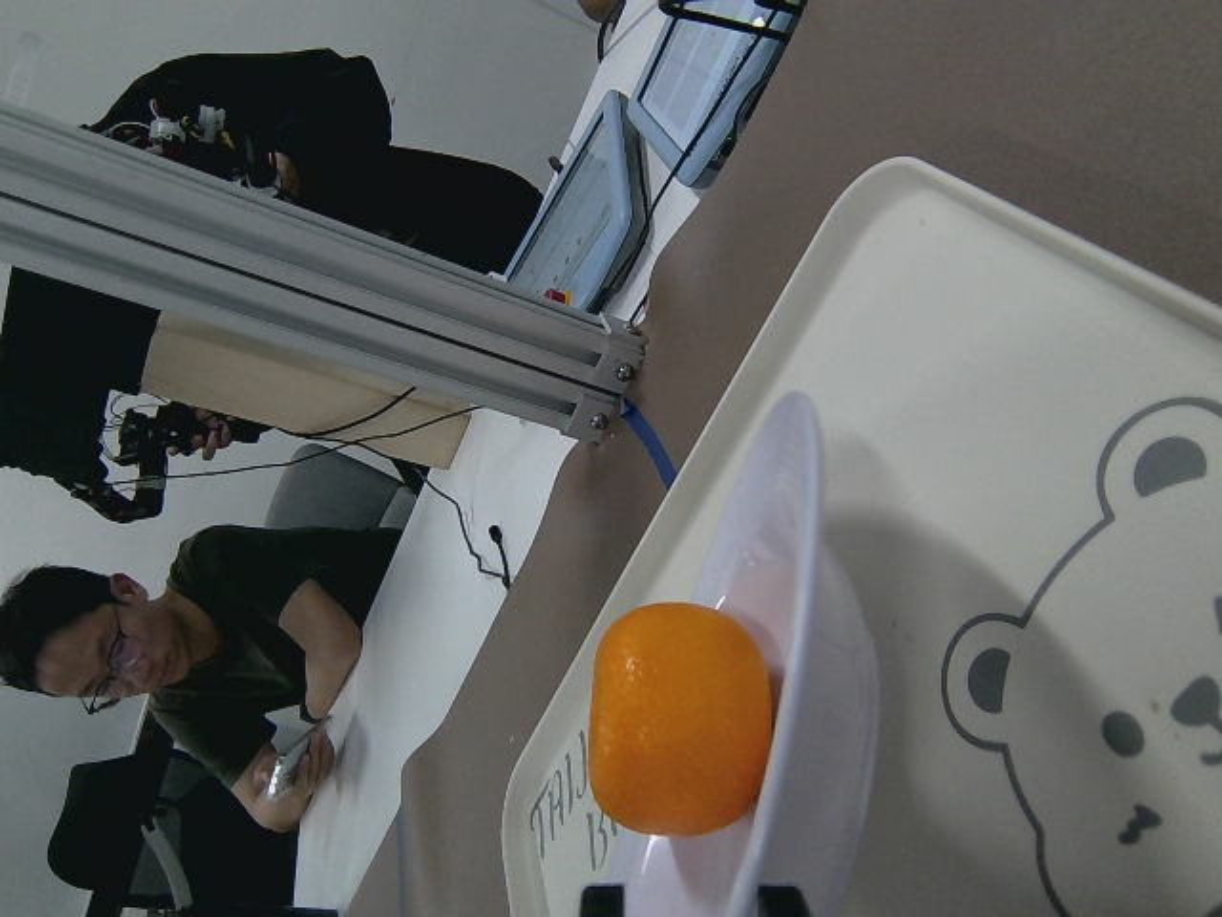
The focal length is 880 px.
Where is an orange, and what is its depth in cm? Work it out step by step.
Location: (707, 768)
Opposite edges: (681, 602), (681, 833)
Span in the image = 833 - 602 = 231 px
True span: about 6.8 cm
Distance = focal length * true span / span in the image = 880 * 6.8 / 231 = 25.9 cm
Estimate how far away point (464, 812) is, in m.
0.547
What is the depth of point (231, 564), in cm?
146.7
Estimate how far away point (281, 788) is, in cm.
125.0
